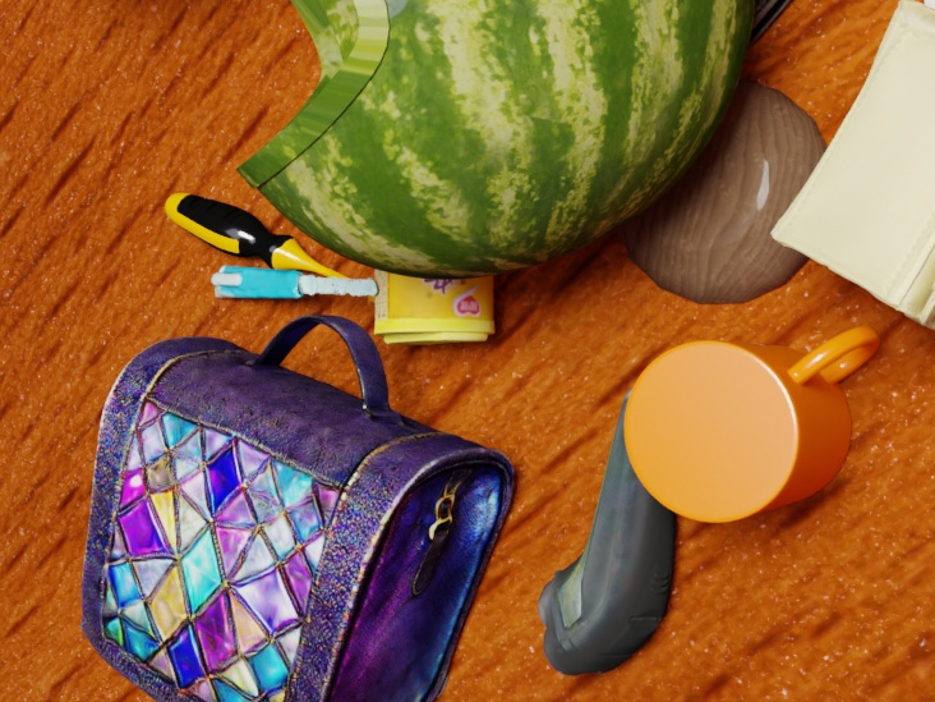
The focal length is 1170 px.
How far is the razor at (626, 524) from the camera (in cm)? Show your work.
Edge pixels: (624, 405), (565, 673)
Real span parallel to the image plane ≈ 14.0 cm
Span in the image = √((624 − 565)² + (673 − 405)²) = 274 px
Distance from the camera = focal length × real span ÷ span in the image = 1170 × 14.0 ÷ 274 = 59.8 cm
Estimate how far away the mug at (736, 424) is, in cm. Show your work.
Edge pixels: (622, 424), (850, 424)
Real span parallel to the image plane ≈ 10.4 cm
Span in the image = 850 − 622 = 228 px
Distance from the camera = focal length × real span ÷ span in the image = 1170 × 10.4 ÷ 228 = 53.4 cm
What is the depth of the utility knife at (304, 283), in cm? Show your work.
Edge pixels: (211, 281), (376, 284)
Real span parallel to the image plane ≈ 9.9 cm
Span in the image = √((376 − 211)² + (284 − 281)²) = 165 px
Distance from the camera = focal length × real span ÷ span in the image = 1170 × 9.9 ÷ 165 = 70.2 cm
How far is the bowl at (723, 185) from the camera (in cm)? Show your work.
Edge pixels: (814, 120), (673, 294)
Real span parallel to the image plane ≈ 11.3 cm
Span in the image = √((814 − 673)² + (294 − 120)²) = 224 px
Distance from the camera = focal length × real span ÷ span in the image = 1170 × 11.3 ÷ 224 = 59.0 cm
